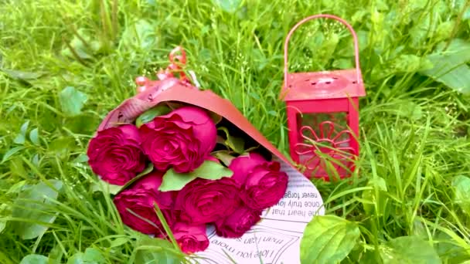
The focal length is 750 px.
The spot at pixel column 294, row 7 lies at roughly 99.4 cm from the camera.
The actual distance between the lantern roof top @ column 323, row 86 and the green rose leaf @ column 189, row 177 is close to 17.7 cm.
The real-world distance between the spot at pixel column 294, row 7 and the pink rose @ column 179, row 139 is approximately 38.8 cm.
